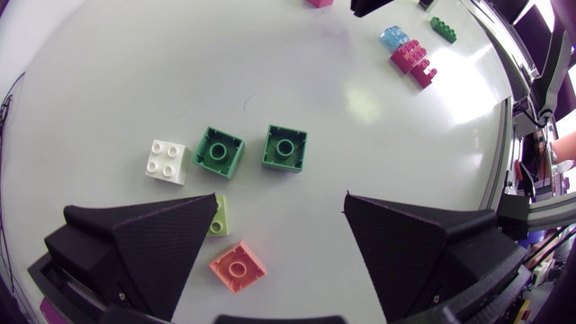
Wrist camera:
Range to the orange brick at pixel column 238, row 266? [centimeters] It's 13.3cm away.
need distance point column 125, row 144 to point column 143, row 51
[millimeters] The distance is about 122mm.
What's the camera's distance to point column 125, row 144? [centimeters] Maybe 16.5cm.
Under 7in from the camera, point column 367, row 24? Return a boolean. false
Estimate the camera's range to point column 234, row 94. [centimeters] About 19.0cm.
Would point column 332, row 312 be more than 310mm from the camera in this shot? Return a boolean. false
